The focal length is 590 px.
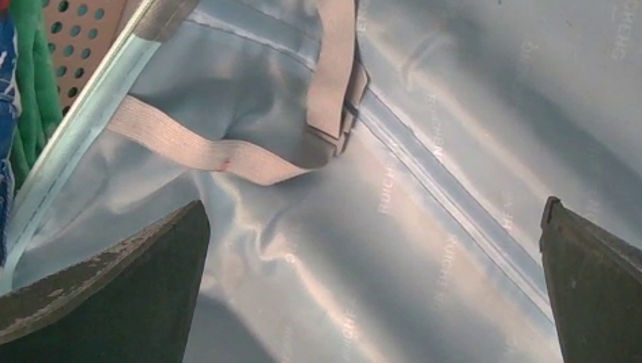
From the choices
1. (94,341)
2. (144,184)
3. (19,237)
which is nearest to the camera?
(94,341)

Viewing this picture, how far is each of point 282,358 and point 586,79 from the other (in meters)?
0.244

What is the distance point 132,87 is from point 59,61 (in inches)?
5.55

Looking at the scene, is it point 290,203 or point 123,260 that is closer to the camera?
point 123,260

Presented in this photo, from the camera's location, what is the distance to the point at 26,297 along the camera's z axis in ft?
0.306

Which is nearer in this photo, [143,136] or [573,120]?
[573,120]

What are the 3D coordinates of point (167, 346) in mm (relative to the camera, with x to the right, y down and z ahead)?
(-31, 33, 125)

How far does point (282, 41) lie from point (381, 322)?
0.170 meters

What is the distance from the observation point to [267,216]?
358 millimetres

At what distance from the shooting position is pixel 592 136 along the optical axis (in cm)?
28.5

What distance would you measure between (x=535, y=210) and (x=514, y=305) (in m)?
0.055

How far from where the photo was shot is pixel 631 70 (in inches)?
10.90

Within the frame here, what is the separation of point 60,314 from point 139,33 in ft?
0.704

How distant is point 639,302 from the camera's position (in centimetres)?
8.9

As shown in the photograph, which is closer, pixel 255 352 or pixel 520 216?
pixel 520 216

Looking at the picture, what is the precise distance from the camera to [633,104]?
278 millimetres

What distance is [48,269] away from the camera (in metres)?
0.361

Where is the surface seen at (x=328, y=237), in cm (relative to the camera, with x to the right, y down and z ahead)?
(0.5, 3.2, 35.0)

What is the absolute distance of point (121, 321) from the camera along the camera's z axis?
10.3 centimetres

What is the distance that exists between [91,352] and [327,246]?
0.849 feet

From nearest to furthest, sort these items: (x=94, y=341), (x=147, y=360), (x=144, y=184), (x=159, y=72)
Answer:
(x=94, y=341) < (x=147, y=360) < (x=159, y=72) < (x=144, y=184)

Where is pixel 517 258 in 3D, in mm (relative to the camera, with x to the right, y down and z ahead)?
(105, 41, 306)

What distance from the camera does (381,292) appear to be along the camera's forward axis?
0.339 m
